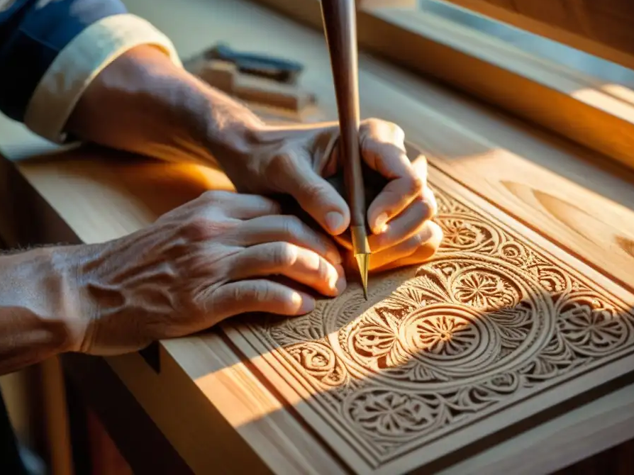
**Question:** Order the metal tool on bench at pixel (253,77) and the wooden carving tool at pixel (345,82) by distance to the camera: which is closest?
Options: the wooden carving tool | the metal tool on bench
**Answer:** the wooden carving tool

**Question:** Of the two, point (146,392) and the cream cuff at pixel (86,69), which one is farther back?
Options: point (146,392) | the cream cuff at pixel (86,69)
**Answer:** the cream cuff at pixel (86,69)

**Question:** Does point (310,145) fall at a range of less than 200 cm from the camera?
Options: No | Yes
**Answer:** Yes

**Question:** Give me the depth of point (427,69).
Options: 53 cm | 107 cm | 215 cm
**Answer:** 107 cm

**Question:** What's the depth to point (47,37)?
Options: 46 cm | 91 cm
**Answer:** 91 cm

